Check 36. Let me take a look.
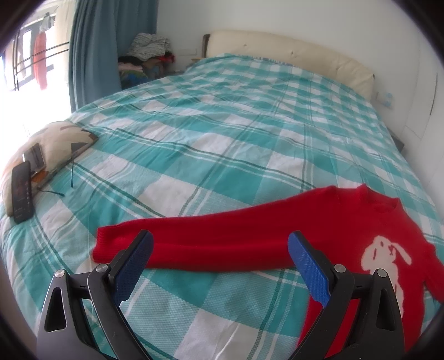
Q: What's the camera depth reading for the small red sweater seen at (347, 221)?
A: about 24.4 centimetres
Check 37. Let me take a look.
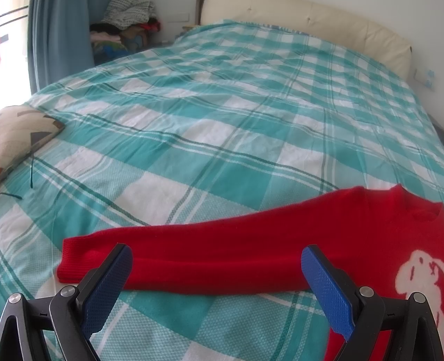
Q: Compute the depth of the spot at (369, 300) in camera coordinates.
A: about 5.8 centimetres
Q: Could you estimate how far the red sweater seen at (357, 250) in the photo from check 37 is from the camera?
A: about 22.4 centimetres
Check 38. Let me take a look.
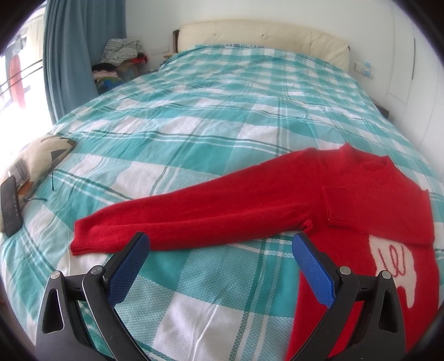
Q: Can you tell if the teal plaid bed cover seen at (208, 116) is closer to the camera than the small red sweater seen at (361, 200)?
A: no
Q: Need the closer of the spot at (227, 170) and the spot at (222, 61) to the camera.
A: the spot at (227, 170)
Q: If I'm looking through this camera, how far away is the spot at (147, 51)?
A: about 146.8 centimetres
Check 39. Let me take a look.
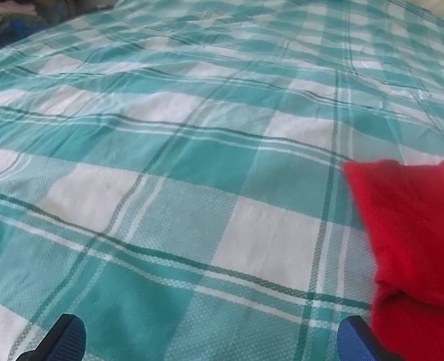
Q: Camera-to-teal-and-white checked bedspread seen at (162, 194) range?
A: about 28.6 centimetres
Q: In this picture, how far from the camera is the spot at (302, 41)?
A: about 85.5 centimetres
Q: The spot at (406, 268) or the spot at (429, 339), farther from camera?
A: the spot at (406, 268)
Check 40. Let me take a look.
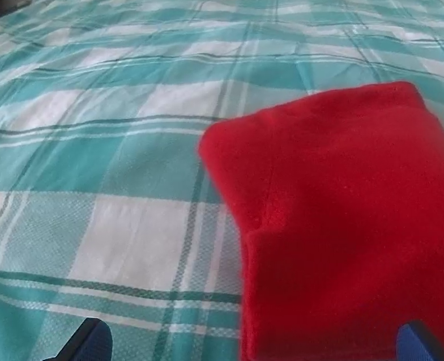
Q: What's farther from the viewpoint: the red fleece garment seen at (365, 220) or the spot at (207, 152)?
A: the spot at (207, 152)
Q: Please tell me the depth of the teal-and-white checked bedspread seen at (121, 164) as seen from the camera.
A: about 28.6 centimetres
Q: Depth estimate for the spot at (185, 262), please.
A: about 22.1 centimetres
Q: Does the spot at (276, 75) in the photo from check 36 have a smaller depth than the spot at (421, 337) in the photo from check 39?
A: no
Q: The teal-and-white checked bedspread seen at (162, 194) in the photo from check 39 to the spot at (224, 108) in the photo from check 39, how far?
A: about 17.3 centimetres
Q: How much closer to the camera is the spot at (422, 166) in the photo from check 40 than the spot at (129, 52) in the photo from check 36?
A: 114.6 centimetres
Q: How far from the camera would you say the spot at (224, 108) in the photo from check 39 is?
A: about 41.1 centimetres
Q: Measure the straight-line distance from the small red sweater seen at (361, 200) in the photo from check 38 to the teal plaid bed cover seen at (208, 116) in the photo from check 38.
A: about 37.1 centimetres
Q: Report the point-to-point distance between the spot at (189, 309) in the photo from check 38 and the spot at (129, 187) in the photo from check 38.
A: about 20.2 centimetres
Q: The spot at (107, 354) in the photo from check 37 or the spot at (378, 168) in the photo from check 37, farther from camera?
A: the spot at (378, 168) in the photo from check 37
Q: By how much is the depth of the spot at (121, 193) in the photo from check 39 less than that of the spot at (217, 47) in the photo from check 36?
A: 99.7 centimetres
